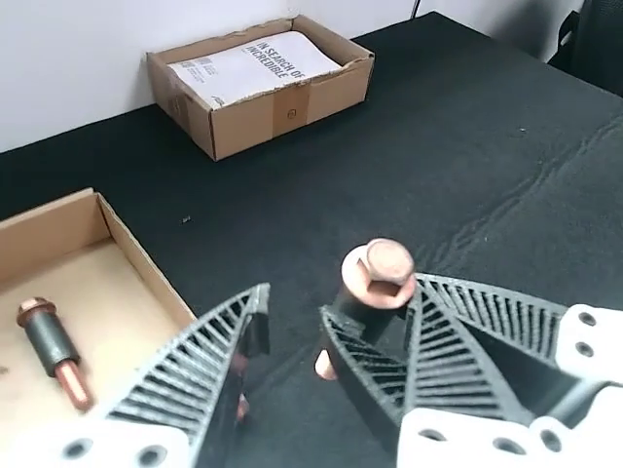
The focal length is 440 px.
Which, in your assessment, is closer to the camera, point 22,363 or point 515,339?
point 515,339

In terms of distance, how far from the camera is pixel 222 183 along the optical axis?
37.4 cm

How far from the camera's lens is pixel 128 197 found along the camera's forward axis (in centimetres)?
35.6

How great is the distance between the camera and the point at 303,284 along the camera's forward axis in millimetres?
313

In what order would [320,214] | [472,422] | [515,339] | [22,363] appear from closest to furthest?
[472,422] → [515,339] → [22,363] → [320,214]

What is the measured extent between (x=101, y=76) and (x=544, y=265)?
0.428 m

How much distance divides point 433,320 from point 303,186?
0.889ft

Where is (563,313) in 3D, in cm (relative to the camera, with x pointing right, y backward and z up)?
(7.4, -12.6, -2.4)

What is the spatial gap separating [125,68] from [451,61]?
14.65 inches

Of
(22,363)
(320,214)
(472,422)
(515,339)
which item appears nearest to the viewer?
(472,422)

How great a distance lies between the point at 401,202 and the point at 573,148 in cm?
20.7

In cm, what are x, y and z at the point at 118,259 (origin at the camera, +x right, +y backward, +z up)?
(-13.0, -31.3, -2.3)

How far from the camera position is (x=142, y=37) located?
436 mm

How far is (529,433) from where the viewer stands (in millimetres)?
70

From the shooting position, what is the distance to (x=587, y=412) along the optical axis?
0.111 metres

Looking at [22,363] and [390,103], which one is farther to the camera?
[390,103]

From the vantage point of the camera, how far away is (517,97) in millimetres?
496

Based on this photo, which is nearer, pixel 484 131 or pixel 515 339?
pixel 515 339

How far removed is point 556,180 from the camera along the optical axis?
15.96 inches

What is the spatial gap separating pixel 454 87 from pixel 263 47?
8.60 inches

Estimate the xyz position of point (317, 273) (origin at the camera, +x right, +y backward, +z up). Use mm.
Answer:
(11, -320, -34)

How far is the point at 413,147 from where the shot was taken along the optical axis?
42.4 centimetres

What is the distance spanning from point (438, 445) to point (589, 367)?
0.218 ft
